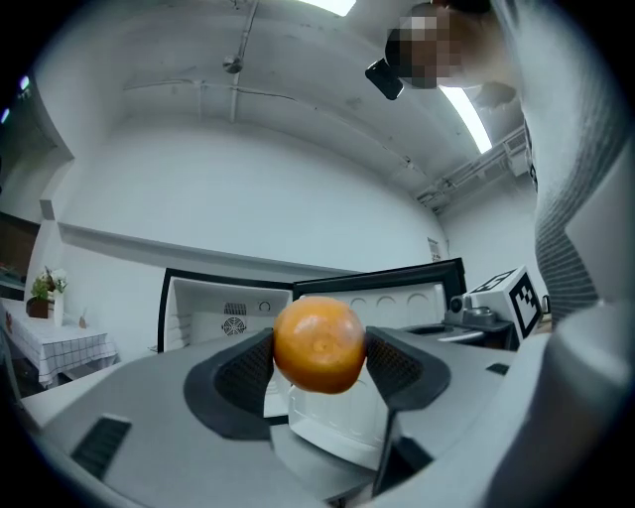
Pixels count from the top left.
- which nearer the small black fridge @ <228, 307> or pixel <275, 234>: the small black fridge @ <228, 307>
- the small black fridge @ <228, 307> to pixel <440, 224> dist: 3.79 meters
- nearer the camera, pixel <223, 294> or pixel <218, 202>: pixel <223, 294>
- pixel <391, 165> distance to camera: 1.94 meters
